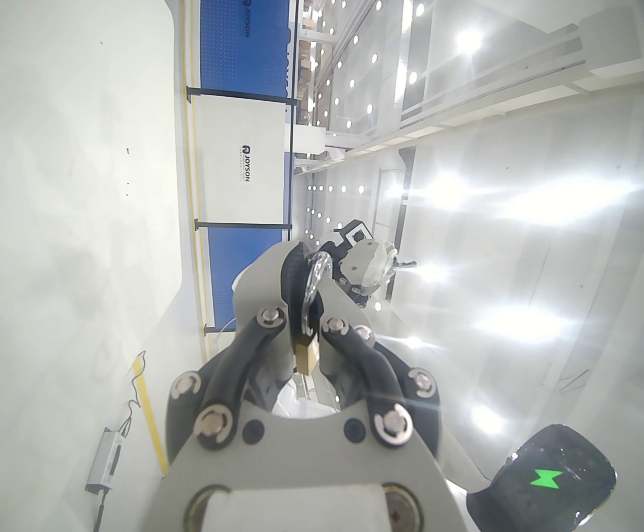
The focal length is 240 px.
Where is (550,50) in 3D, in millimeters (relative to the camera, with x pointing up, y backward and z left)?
(2774, -2667, -3075)

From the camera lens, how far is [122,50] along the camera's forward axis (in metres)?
0.291

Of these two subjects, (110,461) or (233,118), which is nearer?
(110,461)

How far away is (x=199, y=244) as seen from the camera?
3.049 meters

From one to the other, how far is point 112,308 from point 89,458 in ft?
4.510

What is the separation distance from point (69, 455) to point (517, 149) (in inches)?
189.09

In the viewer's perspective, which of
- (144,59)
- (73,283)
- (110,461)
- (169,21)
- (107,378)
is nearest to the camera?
(73,283)

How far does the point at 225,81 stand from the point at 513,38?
13.474ft

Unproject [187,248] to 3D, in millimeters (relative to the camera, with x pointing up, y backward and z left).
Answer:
(203, -2788, 1461)

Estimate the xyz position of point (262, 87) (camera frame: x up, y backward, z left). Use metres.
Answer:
(1.965, -2.601, 0.562)

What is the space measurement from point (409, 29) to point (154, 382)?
7770mm

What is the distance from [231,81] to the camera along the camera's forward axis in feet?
8.306

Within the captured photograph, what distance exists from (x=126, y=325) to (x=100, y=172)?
0.740 ft

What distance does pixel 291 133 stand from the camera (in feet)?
9.277

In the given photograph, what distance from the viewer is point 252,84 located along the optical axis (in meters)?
2.572

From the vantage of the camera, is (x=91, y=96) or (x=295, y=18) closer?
(x=91, y=96)

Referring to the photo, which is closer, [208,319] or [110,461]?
[110,461]

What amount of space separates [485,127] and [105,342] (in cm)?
516.3

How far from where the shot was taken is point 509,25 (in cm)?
309.9

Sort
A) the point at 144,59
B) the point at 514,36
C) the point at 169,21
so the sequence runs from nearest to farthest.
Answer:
the point at 144,59 → the point at 169,21 → the point at 514,36

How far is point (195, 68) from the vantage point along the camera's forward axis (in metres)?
2.438

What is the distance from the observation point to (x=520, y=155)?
3.233 m

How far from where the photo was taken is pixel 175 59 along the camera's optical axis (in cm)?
218.3
